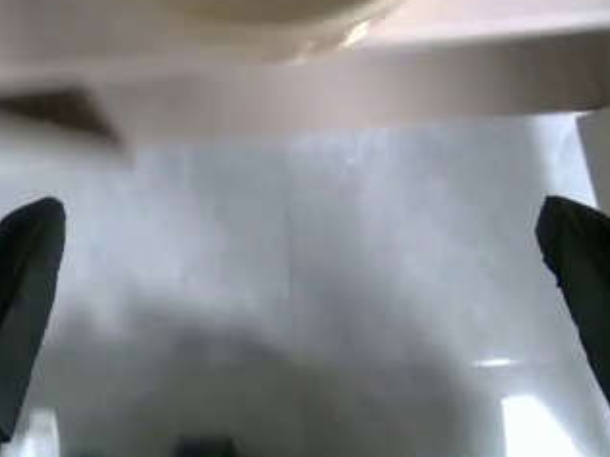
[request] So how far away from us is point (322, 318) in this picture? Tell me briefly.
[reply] The depth of point (322, 318) is 67.5 centimetres.
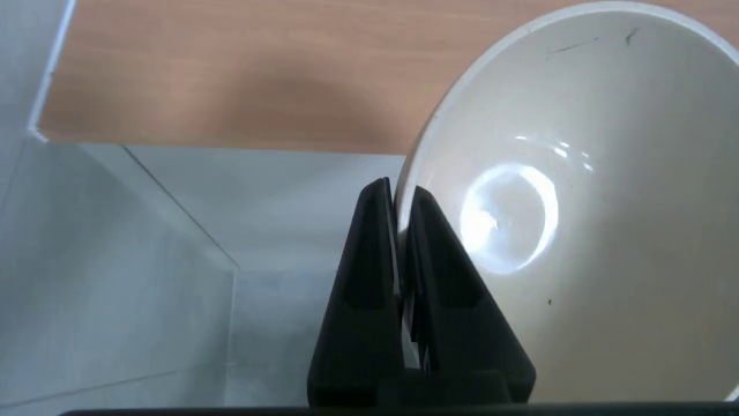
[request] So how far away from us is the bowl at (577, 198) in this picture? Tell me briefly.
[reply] The depth of the bowl at (577, 198) is 18.3 centimetres.
